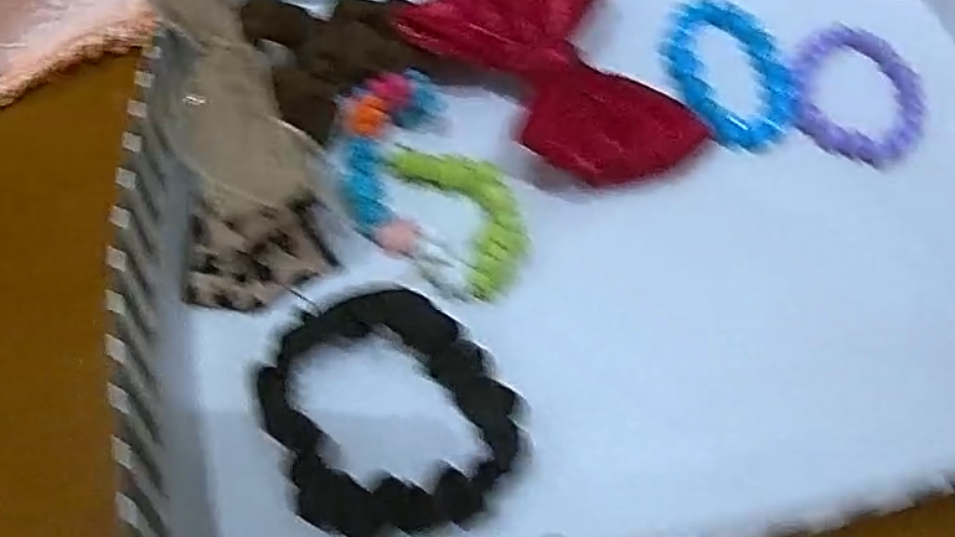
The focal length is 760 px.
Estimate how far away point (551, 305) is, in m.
0.21
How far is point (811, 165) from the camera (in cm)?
24.7
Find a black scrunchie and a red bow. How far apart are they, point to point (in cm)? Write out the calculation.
Black scrunchie: at (331, 501), depth ≈ 16.8 cm
Red bow: at (600, 127), depth ≈ 22.0 cm
Offset in the image plane ≈ 12.1 cm
Depth offset = 22.0 − 16.8 = 5.2 cm
Straight-line distance = √(offset in the image plane² + depth offset²) = √(12.1² + 5.2²) = 13.2 cm
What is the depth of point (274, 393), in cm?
17.7
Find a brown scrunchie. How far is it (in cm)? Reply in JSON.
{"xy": [337, 48], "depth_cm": 21.5}
